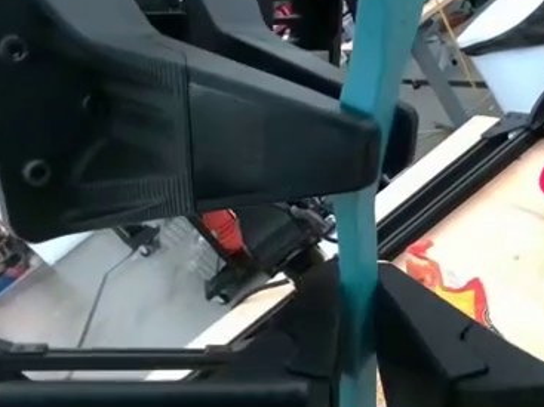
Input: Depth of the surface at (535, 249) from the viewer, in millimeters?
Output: 480 mm
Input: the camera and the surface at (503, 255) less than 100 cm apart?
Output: yep
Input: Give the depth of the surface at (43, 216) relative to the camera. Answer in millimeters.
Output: 109 mm
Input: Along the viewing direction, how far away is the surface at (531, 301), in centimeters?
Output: 43.5 cm
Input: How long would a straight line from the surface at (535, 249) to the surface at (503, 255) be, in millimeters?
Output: 36 mm
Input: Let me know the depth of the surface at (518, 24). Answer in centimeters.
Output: 180.9 cm
